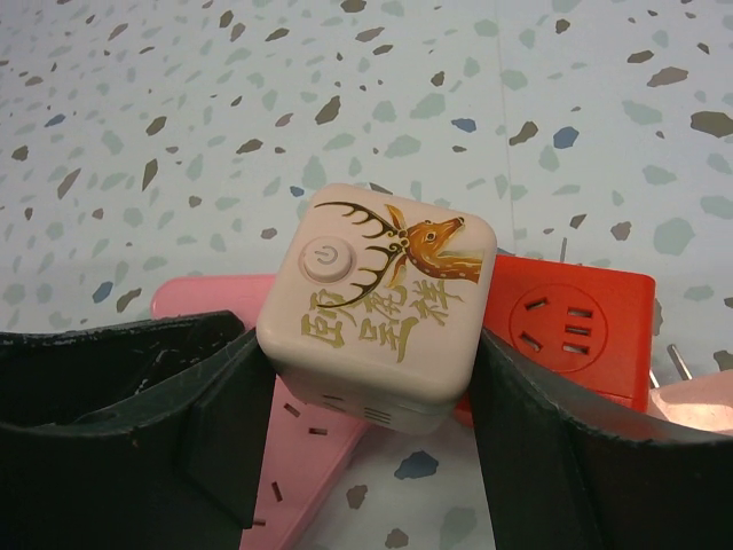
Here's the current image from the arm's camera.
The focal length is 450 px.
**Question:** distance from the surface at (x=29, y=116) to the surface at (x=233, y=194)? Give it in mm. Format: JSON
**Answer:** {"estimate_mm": 245}

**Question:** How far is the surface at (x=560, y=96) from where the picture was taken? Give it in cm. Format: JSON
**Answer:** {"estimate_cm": 25.7}

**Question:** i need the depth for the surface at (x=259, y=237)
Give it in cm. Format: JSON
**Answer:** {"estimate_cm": 27.1}

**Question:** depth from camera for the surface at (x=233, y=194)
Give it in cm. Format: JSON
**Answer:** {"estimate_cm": 29.0}

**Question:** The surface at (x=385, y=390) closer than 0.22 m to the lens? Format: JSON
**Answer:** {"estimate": true}

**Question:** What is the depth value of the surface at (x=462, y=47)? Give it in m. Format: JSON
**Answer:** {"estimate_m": 0.291}

